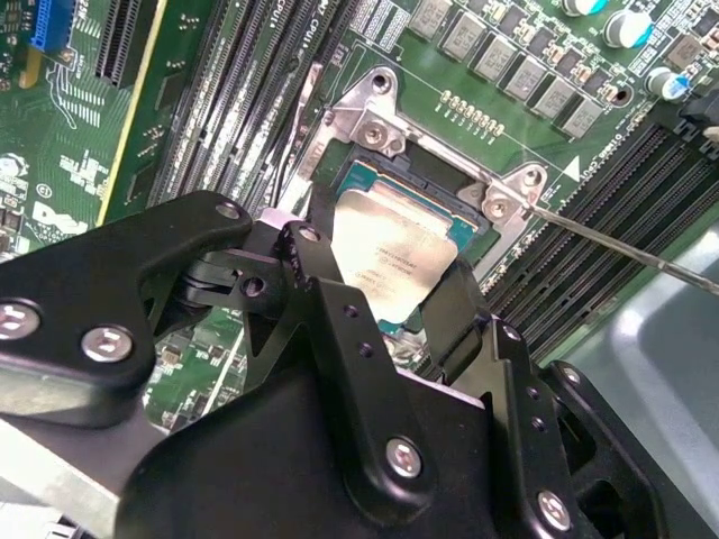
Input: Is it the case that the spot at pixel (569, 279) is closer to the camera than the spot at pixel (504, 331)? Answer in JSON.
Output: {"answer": false}
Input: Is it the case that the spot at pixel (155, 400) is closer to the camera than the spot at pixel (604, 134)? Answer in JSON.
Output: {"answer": false}
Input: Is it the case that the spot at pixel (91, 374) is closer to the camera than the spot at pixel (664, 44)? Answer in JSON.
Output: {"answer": true}
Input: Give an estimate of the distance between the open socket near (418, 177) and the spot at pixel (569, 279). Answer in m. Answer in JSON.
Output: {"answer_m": 0.069}
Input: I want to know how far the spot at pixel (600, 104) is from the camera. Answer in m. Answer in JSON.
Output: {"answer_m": 0.129}
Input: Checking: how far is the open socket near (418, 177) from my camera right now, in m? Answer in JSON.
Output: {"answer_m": 0.142}
